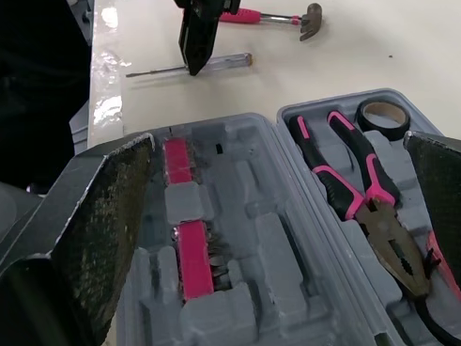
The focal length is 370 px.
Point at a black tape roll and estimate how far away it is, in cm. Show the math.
Position in the image: (376, 107)
Edges: (358, 109), (408, 127)
Size in pixels = √((408 - 358)² + (127 - 109)²) = 53 px
Real size ≈ 4.1 cm
Depth = focal length · real size / size in pixels = 370 · 4.1 / 53 = 28.6 cm
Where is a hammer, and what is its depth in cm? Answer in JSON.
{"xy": [310, 23], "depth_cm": 43.7}
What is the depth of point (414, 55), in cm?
40.4
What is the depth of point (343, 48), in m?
0.415
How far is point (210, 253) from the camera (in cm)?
21.9
